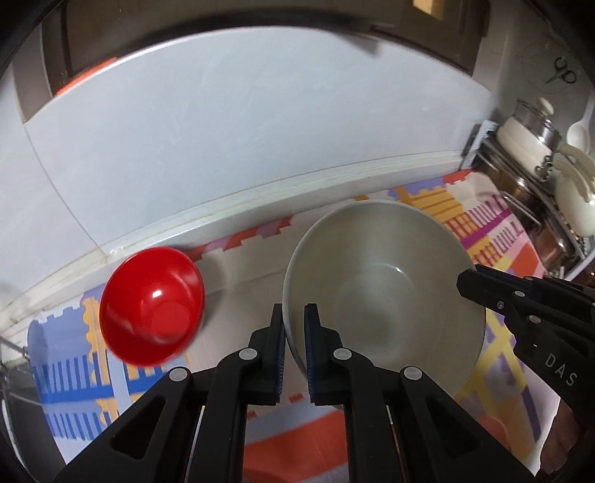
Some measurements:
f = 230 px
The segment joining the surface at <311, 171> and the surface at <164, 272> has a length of 0.215 metres.
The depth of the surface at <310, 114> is 0.213 metres.
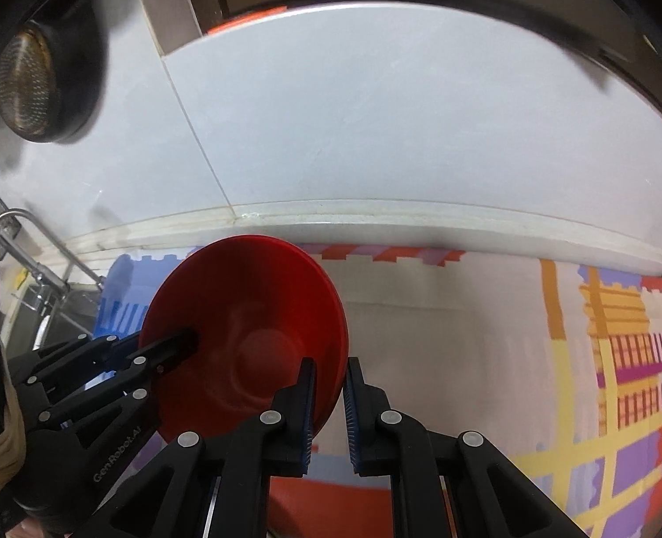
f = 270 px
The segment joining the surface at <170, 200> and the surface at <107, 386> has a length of 0.255 metres.
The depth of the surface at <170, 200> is 0.279 metres.
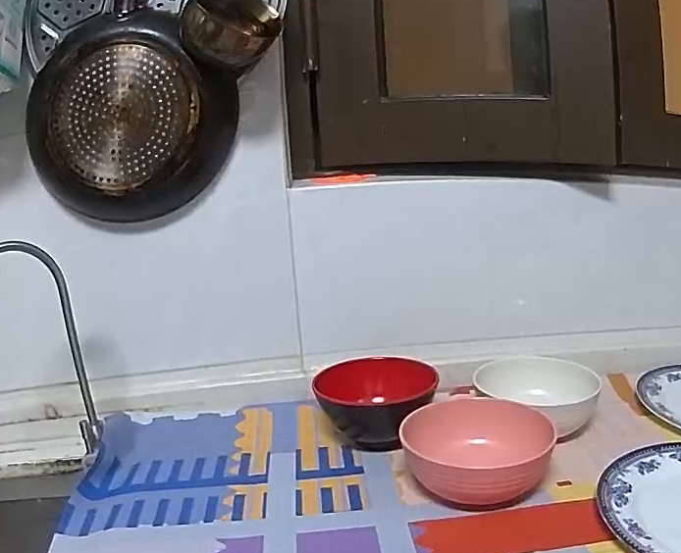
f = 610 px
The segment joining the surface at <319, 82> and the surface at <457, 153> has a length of 0.174 metres.
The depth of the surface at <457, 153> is 0.645 metres.
